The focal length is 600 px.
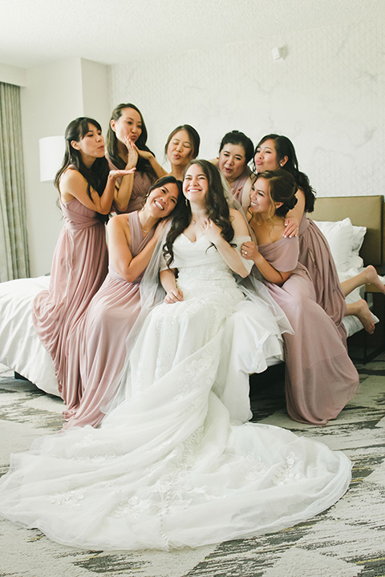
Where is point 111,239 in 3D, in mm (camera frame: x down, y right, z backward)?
(-249, -411, -3041)

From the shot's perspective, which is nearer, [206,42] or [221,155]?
[221,155]

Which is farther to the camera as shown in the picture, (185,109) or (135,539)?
(185,109)

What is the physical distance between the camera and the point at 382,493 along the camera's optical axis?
6.84 feet

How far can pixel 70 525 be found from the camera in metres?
1.85

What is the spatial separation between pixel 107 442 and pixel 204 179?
1.33m

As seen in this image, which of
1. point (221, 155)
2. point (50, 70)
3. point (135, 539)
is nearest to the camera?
point (135, 539)

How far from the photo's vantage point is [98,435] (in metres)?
2.45

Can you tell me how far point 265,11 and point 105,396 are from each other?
10.6ft

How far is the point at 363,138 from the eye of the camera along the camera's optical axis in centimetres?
481

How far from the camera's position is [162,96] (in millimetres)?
5723

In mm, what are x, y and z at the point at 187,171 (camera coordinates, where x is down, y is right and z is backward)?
(-580, -26, -2975)

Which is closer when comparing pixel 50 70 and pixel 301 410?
pixel 301 410

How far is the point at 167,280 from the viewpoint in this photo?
3.01 meters

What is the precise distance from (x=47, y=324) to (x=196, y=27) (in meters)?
2.92

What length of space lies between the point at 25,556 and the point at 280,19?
427 centimetres

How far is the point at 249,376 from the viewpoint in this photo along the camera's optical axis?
3.16 meters

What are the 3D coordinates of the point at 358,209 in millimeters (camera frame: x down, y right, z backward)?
(-625, 1316, -4762)

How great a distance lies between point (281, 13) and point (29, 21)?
1.92 meters

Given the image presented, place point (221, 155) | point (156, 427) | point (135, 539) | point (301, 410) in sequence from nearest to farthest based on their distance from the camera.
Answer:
point (135, 539), point (156, 427), point (301, 410), point (221, 155)

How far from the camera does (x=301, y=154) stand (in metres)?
5.08

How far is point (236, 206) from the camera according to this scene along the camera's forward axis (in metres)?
3.03

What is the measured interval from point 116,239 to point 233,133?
37.9 inches
